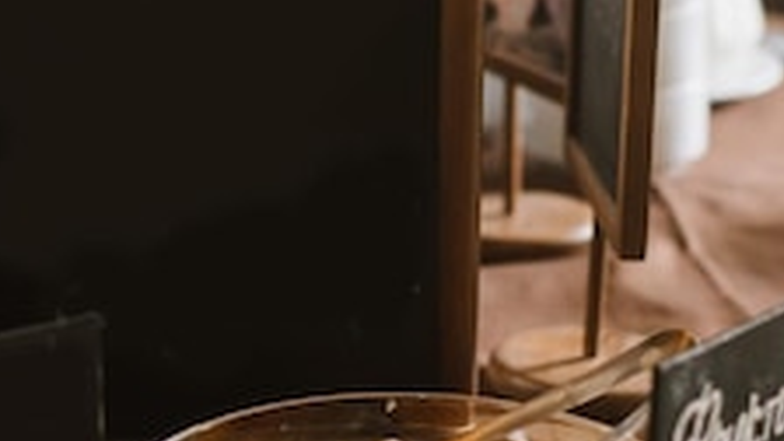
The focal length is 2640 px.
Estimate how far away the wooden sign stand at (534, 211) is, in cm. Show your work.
Opposite edges: (506, 76), (505, 264)
Real span: about 12.4 cm
Span in pixels = sqrt((506 - 505)^2 + (264 - 76)^2) = 188 px
Depth = focal length * real span / span in pixels = 2640 * 12.4 / 188 = 174.1 cm
